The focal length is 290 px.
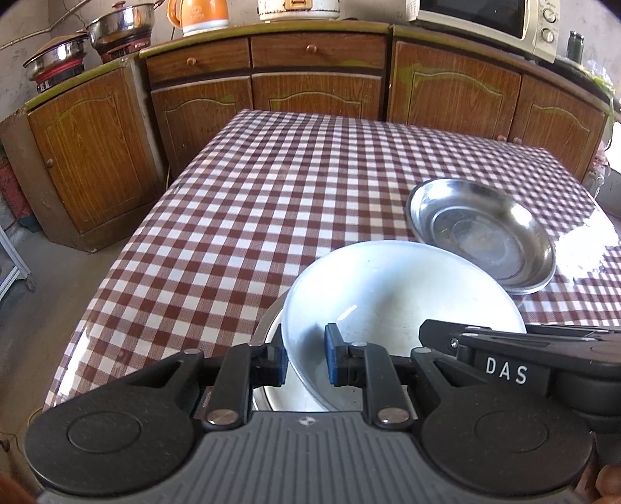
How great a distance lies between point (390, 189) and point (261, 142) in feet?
0.900

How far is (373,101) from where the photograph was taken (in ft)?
2.305

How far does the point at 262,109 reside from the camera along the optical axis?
770 mm

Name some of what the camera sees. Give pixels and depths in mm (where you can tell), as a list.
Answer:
- white glass bowl (392, 294)
- empty steel plate (481, 229): 341 mm
- microwave (489, 15)
- red-and-white checked cloth (271, 202): 388 mm
- steel bowl (268, 330)
- orange kettle (198, 15)

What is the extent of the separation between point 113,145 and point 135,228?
36.7 cm

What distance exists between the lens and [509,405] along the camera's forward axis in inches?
2.11

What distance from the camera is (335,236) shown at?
0.343m

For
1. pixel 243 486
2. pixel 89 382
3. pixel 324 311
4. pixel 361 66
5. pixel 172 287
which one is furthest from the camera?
pixel 361 66

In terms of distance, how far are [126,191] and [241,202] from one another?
0.817m

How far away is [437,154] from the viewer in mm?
500

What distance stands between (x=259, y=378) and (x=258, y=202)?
0.315 meters

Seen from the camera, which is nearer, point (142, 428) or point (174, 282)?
point (142, 428)

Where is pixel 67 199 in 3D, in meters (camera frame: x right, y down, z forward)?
(-0.892, -0.234, 0.766)

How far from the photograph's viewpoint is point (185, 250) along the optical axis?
1.044 feet

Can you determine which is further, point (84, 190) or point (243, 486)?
point (84, 190)

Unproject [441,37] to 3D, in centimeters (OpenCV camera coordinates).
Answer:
(33.7, -57.6, 50.6)

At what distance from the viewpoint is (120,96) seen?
682mm

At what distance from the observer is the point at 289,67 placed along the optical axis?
66.9 centimetres
